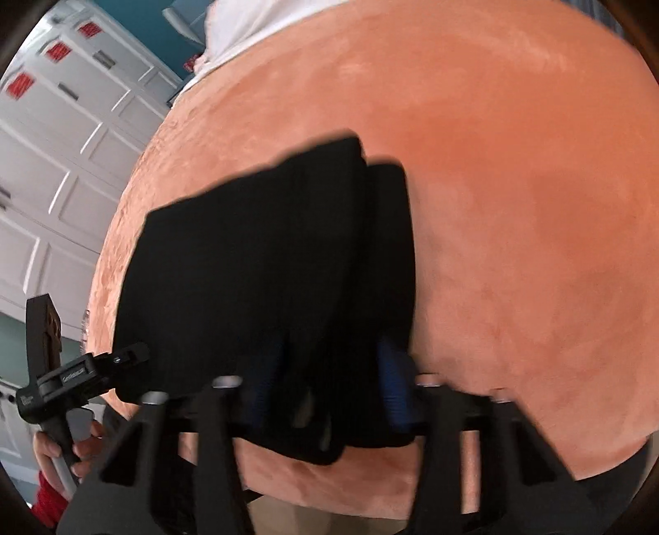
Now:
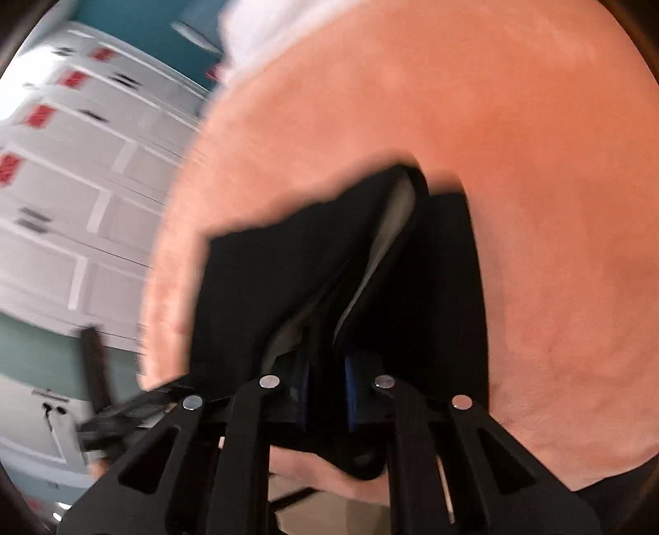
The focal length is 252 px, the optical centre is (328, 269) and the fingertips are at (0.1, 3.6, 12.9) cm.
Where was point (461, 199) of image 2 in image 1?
[401, 181]
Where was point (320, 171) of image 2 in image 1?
[267, 154]
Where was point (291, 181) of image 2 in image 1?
[238, 165]
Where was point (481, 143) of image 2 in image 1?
[428, 132]
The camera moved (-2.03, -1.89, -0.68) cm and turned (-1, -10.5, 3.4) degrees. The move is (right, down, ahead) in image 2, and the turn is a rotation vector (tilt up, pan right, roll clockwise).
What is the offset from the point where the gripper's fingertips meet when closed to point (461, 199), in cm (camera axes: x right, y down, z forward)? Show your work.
Same point in image 1: (401, 181)
Lens distortion: significant, but it mostly cancels in the depth
Corrected for the turn = (401, 181) rotated by (1, 10.5, -3.4) degrees = (449, 163)
Parallax in y = 163 - 199 = -36 px
Pixels from centre = 163 - 269 = -106 px
Depth = (focal length · move down - pixels from centre · move ahead) / parallax = (252 · (-1.89) - (-106) · (-0.68)) / (-36) = (-476.28 - 72.08) / (-36) = -548.36 / (-36) = 15.2 cm
Right of the camera ≈ 9.2 cm
Down from the camera ≈ -4.8 cm
Offset = (right, down, depth) - fingertips = (9.2, -4.8, 15.2) - (0.1, 3.6, 12.9) = (9.1, -8.4, 2.3) cm
Between the fingers? no
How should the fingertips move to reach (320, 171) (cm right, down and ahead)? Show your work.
Same point in image 1: (267, 154)
Lens distortion: too large to triangulate
Depth by eye ≈ 27.3 cm
Right of the camera ≈ -0.9 cm
Down from the camera ≈ -11.2 cm
Offset = (right, down, depth) - fingertips = (-0.9, -11.2, 27.3) - (0.1, 3.6, 12.9) = (-1.0, -14.8, 14.4) cm
Between the fingers? no
